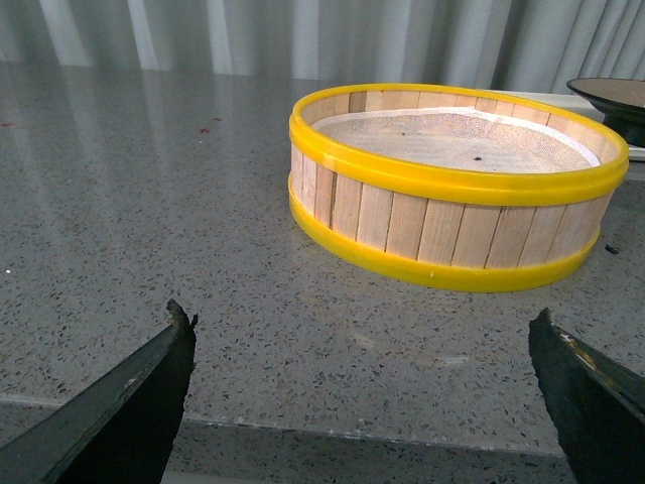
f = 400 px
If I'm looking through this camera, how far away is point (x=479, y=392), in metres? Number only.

0.164

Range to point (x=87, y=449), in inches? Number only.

2.4

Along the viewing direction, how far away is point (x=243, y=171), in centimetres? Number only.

35.1

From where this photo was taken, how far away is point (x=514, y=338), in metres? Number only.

0.192

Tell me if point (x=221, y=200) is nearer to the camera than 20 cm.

No

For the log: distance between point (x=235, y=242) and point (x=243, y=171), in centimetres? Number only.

11.7

